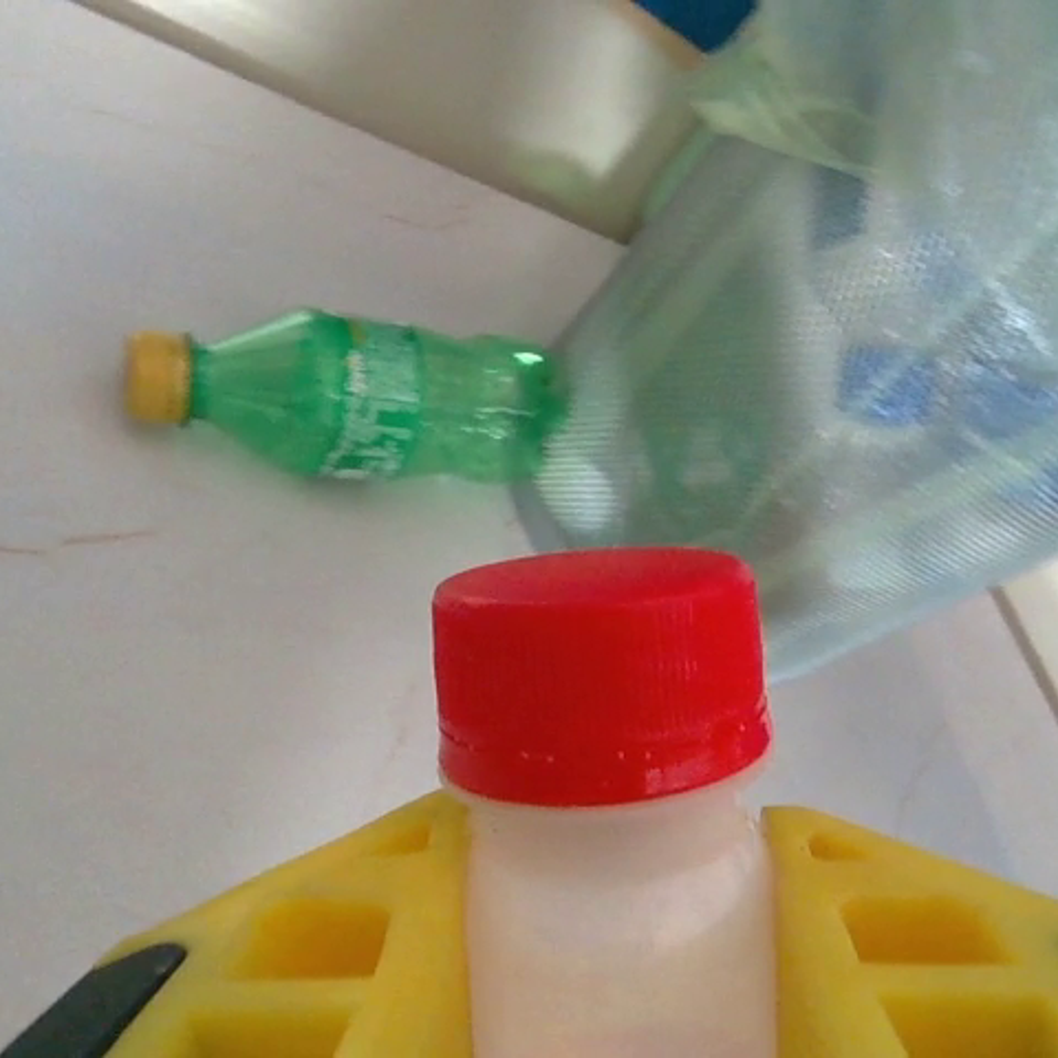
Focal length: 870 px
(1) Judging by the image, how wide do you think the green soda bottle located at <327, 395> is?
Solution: 2.2 inches
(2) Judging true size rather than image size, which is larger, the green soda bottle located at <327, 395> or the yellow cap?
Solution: The green soda bottle
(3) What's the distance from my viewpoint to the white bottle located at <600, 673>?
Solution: 2.7 inches
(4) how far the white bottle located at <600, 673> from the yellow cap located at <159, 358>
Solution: 10.6 inches
